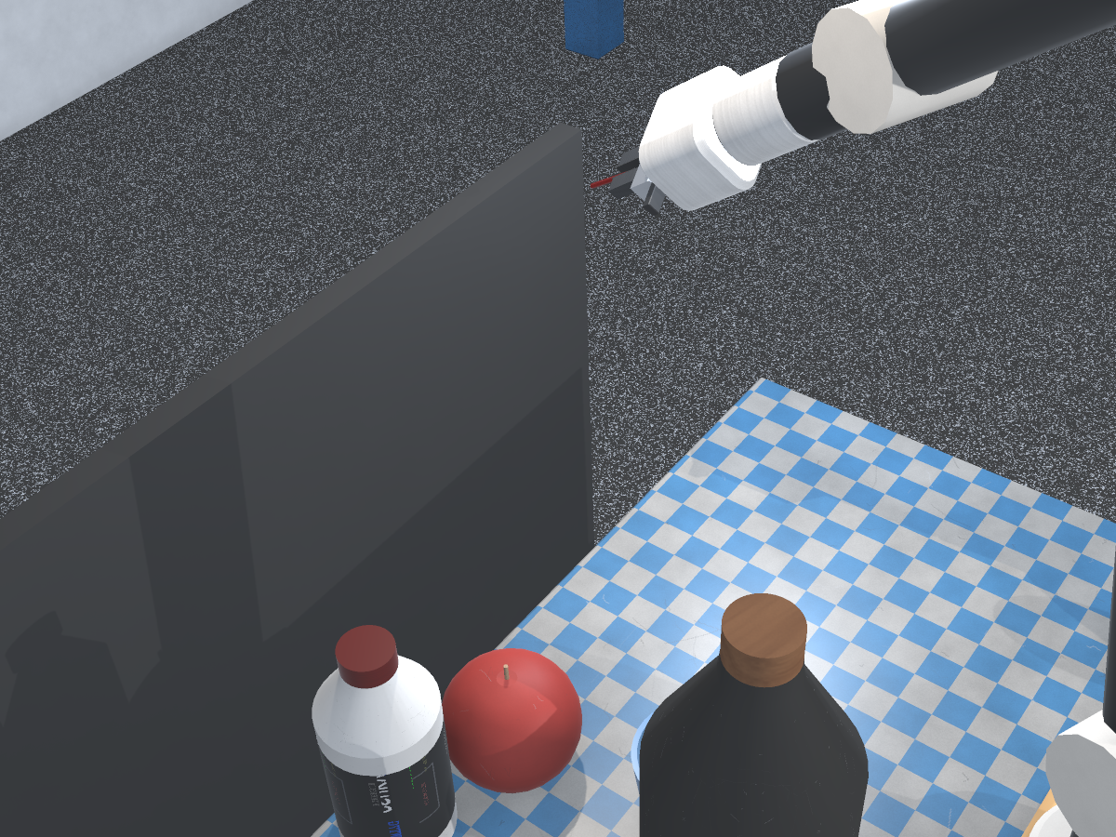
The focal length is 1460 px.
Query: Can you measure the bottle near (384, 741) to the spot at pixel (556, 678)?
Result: 11.9 cm.
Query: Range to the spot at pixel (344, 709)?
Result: 72.8 cm.
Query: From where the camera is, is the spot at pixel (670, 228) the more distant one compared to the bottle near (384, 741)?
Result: Yes.
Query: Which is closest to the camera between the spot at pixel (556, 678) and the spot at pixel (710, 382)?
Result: The spot at pixel (556, 678).
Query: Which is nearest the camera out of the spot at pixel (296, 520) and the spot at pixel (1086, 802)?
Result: The spot at pixel (1086, 802).
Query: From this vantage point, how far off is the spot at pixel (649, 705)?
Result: 87.3 cm.
